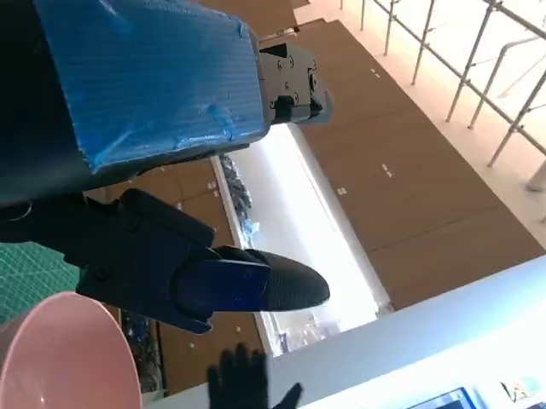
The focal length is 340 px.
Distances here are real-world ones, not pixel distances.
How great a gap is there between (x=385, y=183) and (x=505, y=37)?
56.03 inches

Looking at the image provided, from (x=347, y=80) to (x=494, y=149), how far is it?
3.719ft

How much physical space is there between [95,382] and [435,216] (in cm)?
177.5

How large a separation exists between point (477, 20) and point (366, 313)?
2.258 metres

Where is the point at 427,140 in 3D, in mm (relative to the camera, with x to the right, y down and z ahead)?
(958, -410, 2044)

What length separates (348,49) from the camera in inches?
108.19

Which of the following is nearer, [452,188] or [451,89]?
[452,188]

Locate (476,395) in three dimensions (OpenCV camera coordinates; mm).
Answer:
(554, 512, 896)

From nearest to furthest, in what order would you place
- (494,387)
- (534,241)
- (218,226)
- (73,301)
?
(73,301) < (494,387) < (534,241) < (218,226)

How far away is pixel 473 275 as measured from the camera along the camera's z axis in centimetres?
153.9

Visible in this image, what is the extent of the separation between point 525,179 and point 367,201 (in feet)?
3.582

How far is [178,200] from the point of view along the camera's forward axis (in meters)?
2.354

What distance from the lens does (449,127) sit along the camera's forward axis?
96.32 inches

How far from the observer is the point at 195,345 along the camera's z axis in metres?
1.666

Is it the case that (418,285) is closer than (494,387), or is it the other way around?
(494,387)

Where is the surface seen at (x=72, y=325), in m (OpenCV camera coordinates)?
(-0.188, 0.113, 0.314)

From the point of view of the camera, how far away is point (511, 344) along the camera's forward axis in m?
0.900

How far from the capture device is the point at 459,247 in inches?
64.19

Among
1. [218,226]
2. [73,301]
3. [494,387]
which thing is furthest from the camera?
[218,226]

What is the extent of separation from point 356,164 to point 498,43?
54.76 inches

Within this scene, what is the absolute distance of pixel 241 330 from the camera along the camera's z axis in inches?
65.67

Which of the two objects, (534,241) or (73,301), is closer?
(73,301)

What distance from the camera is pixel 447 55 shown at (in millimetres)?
2684
